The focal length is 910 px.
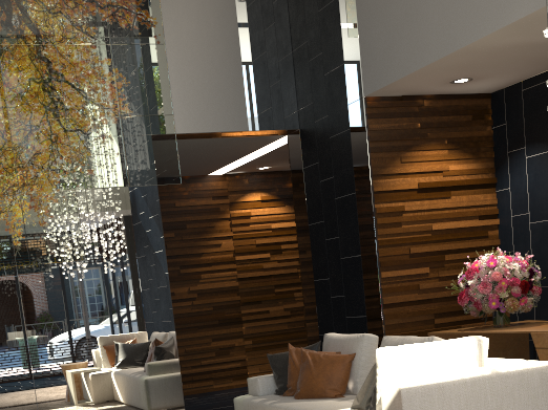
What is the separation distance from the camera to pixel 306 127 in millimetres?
9397

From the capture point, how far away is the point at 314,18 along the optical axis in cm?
911

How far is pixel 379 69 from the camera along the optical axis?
8.02 meters

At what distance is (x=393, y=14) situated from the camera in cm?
779

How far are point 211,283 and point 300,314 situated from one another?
4.41ft

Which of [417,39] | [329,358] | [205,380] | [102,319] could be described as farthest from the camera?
[205,380]

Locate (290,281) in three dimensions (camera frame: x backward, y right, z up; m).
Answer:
(-12.46, 0.22, -1.02)

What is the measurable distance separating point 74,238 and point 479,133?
3.77m

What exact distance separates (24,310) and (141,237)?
130 cm

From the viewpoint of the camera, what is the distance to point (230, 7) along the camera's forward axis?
940 cm

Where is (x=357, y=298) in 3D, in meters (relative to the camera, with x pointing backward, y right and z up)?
(-8.55, 0.78, -0.86)

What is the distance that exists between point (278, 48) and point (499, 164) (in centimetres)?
247

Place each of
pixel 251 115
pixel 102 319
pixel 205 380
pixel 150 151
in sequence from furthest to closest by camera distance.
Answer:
pixel 205 380 > pixel 251 115 > pixel 102 319 > pixel 150 151

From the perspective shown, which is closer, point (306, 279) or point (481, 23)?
point (481, 23)

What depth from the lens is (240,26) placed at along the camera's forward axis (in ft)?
30.9

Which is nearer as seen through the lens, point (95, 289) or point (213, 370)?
point (95, 289)

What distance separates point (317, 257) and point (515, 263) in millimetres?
2344

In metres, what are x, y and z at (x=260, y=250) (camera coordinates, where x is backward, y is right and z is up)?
(-12.36, -0.17, -0.60)

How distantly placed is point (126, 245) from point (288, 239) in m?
4.13

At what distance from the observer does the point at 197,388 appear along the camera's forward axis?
11.8 meters

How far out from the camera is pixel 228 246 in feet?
40.0

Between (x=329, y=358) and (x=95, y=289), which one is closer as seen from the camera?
(x=329, y=358)

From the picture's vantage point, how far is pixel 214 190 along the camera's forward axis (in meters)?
12.2
